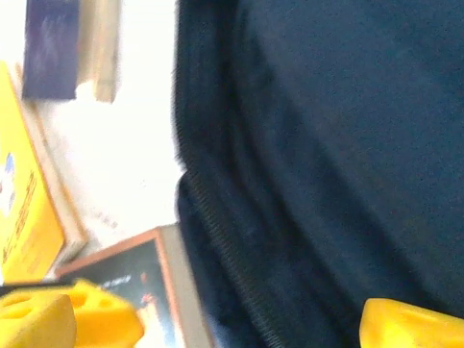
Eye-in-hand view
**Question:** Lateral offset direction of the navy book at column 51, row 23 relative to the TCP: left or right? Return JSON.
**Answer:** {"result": "left"}

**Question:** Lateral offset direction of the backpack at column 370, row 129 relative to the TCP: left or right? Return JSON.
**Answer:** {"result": "right"}

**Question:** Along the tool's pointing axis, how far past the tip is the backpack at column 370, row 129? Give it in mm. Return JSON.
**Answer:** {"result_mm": 29}

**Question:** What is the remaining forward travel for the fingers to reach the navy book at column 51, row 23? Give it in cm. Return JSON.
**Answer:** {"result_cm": 25.9}

